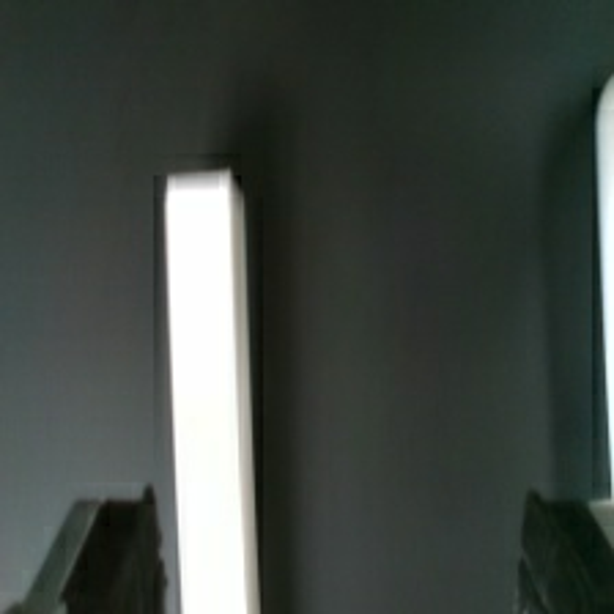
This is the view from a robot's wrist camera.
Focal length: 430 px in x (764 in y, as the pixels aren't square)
1. Depth to pixel (198,91), please.
6.6 inches
2. Could you work out the distance between pixel (83,461) and pixel (582,201)?
8.0 inches
3. how far between pixel (571,53) and pixel (53,141)
8.0 inches
4. please estimate depth for pixel (478,453)
6.7 inches
5. Pixel (198,91) is how far from pixel (478,453)?
5.3 inches
